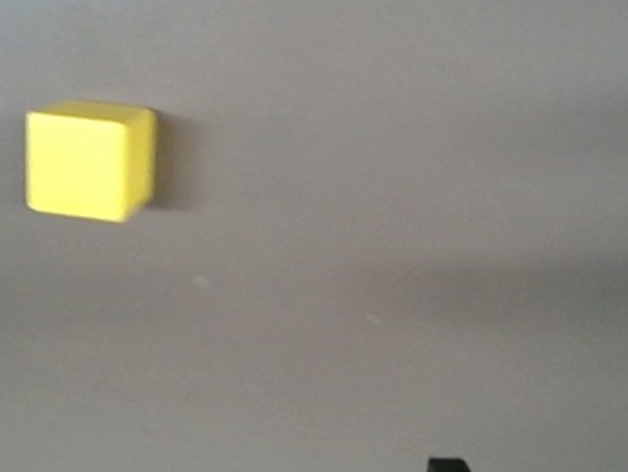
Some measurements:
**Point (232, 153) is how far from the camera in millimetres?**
396 millimetres

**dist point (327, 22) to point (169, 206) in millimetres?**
130 millimetres

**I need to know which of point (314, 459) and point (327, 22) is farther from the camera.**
point (314, 459)

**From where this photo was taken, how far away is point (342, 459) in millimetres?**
446 millimetres

